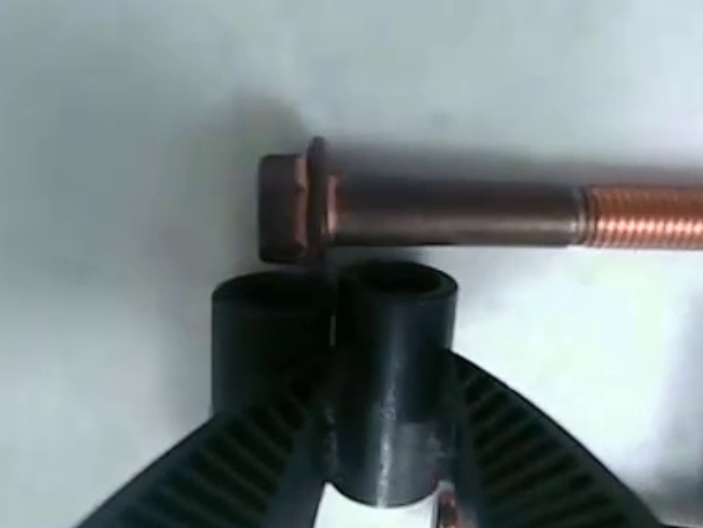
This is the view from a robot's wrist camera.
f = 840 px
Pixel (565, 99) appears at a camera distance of 12.1 centimetres.
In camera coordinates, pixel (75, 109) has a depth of 12.5 centimetres.
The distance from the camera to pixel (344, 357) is 12.5 centimetres.
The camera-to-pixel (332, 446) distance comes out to 12.9 centimetres.
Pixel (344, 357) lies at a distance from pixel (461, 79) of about 4.4 centimetres.
